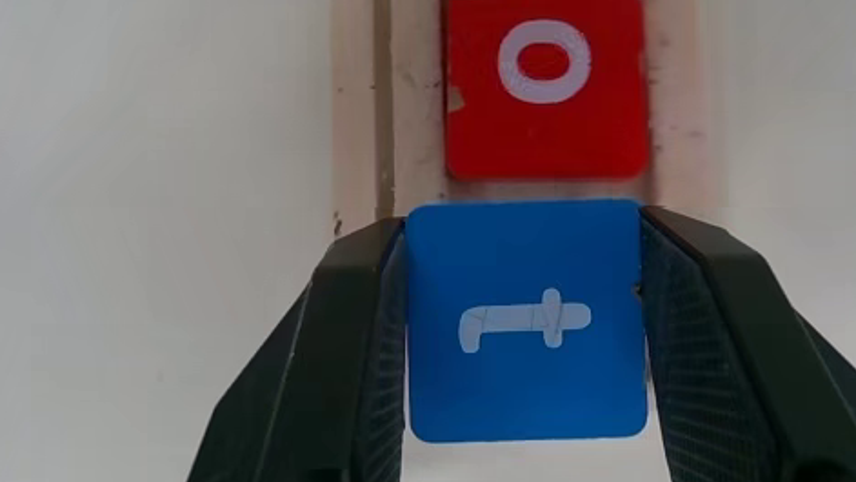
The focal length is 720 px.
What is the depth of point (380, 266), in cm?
7.9
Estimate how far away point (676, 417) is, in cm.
8.3
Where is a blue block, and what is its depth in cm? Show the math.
Location: (526, 333)
Edge pixels: (522, 204), (529, 439)
Size in pixels = sqrt((529 - 522)^2 + (439 - 204)^2) = 235 px
True size ≈ 3.2 cm
Depth = focal length * true size / size in pixels = 720 * 3.2 / 235 = 9.8 cm
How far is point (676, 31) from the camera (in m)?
0.122
